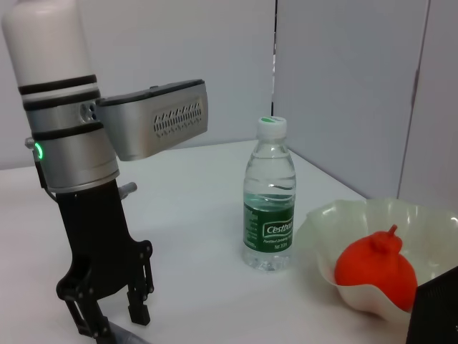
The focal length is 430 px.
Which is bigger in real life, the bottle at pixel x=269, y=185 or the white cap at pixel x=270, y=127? the bottle
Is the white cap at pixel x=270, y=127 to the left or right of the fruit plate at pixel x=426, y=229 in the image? left
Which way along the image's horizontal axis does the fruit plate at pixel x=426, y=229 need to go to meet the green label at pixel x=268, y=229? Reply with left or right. left
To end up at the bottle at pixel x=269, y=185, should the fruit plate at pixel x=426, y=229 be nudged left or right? left
